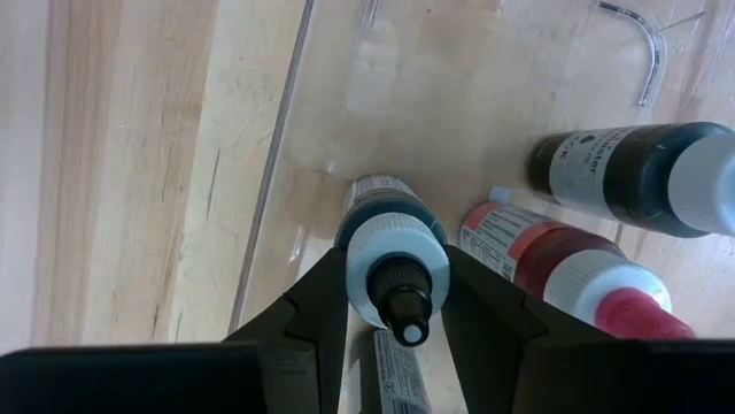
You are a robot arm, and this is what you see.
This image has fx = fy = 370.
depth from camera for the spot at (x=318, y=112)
roughly 18.2 centimetres
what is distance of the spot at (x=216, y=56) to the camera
roughly 17.8 centimetres
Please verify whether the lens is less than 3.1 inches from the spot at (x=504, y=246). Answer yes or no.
no
